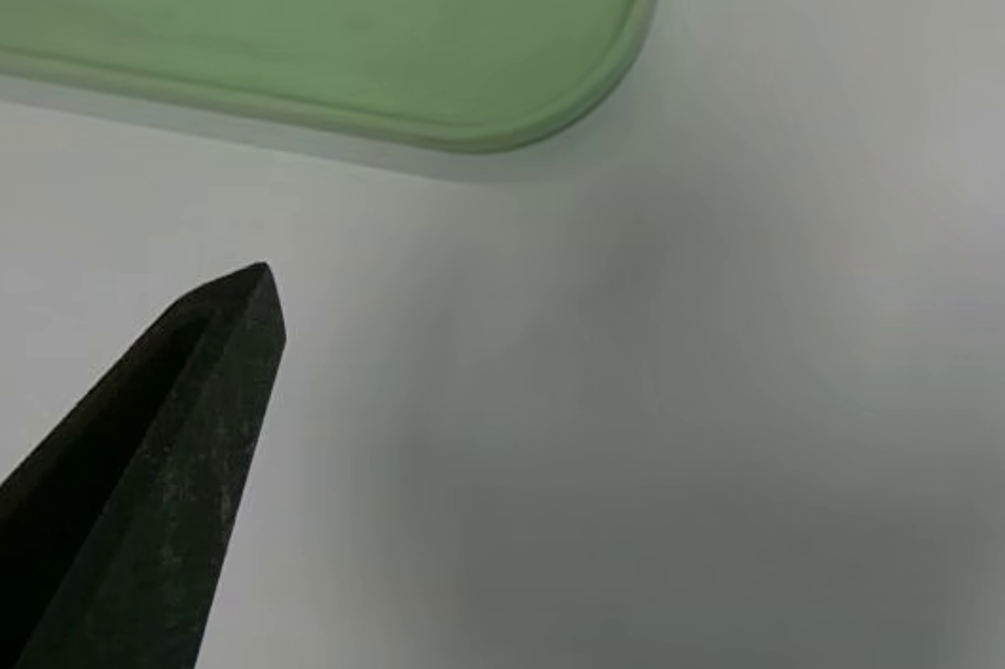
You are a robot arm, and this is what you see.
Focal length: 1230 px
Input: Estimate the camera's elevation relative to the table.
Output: 21.9 cm.
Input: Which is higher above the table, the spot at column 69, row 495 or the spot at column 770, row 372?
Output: The spot at column 69, row 495.
